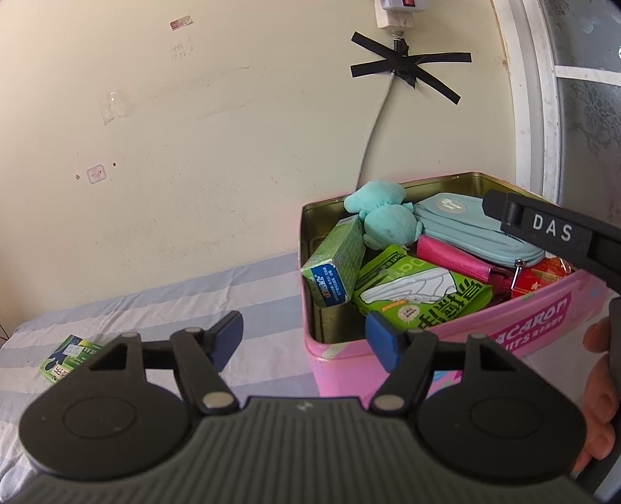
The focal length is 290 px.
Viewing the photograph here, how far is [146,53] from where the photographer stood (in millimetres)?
300

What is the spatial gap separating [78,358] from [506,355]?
1.297 ft

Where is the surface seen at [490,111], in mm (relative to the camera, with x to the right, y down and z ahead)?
(349, -258, 410)

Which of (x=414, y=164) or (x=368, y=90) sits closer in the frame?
(x=368, y=90)

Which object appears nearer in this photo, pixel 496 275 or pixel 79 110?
pixel 496 275

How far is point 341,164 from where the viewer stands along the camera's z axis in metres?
0.421

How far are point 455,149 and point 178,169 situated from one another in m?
0.454

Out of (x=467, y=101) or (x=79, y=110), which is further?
(x=467, y=101)

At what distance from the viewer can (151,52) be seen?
0.988ft

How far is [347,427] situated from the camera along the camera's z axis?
52 mm

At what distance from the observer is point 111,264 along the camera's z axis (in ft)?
1.406

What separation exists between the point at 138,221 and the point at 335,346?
385mm

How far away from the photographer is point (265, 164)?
0.404 metres

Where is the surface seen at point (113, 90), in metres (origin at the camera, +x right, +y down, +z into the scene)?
(-0.281, -0.236, 0.312)

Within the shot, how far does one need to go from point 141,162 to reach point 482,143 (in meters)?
0.581

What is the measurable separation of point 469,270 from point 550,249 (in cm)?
15.0

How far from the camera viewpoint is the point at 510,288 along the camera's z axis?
8.88 inches

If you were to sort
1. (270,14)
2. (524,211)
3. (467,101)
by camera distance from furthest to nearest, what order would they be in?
(467,101) > (270,14) > (524,211)

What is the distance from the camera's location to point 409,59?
1.160ft

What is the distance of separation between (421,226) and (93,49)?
558mm

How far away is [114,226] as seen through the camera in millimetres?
402

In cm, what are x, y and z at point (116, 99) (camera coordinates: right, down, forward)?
(-27.5, -22.1, 32.0)

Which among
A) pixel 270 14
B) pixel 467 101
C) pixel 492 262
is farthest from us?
pixel 467 101
